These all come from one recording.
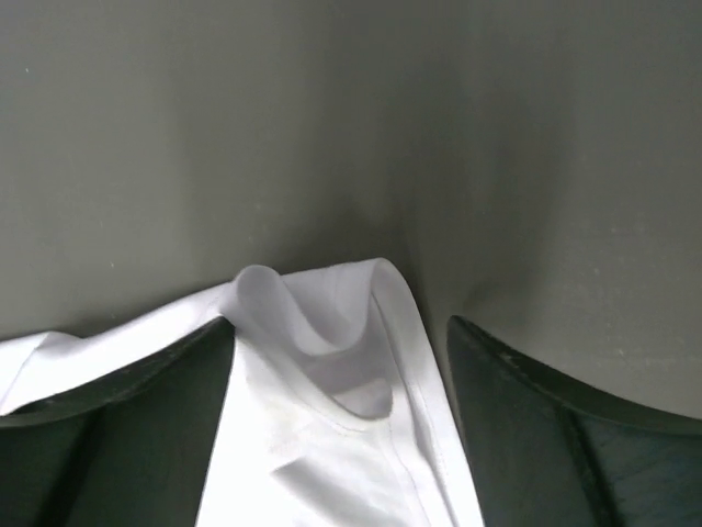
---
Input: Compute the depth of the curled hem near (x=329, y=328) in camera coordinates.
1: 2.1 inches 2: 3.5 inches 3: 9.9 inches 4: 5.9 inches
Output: 4
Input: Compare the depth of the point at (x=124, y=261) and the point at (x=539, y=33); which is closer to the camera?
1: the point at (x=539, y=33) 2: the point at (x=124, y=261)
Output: 1
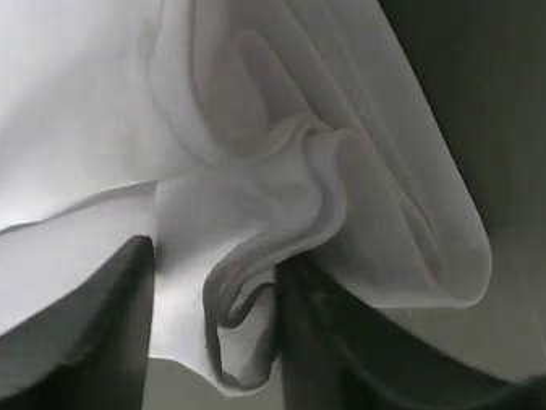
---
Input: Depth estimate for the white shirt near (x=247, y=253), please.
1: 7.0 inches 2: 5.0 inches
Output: 2
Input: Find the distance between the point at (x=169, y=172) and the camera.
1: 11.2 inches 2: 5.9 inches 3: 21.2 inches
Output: 2
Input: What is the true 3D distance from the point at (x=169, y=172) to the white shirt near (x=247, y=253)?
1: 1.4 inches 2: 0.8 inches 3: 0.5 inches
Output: 1
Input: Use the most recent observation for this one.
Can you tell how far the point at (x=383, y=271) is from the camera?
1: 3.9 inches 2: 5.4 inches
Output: 2
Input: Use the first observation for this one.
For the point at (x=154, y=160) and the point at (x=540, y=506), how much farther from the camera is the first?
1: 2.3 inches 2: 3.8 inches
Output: 2
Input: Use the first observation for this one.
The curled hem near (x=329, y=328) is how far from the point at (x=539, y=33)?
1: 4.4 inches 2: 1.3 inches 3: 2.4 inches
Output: 1
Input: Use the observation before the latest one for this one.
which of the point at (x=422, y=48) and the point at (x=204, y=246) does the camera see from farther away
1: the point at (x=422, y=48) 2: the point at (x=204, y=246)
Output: 2
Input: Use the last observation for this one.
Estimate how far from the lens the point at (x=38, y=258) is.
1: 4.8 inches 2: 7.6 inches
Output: 2
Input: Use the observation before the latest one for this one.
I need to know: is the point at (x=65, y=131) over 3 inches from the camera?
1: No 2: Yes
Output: 2
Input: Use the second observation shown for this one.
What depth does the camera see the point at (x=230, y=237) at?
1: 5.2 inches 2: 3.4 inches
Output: 1
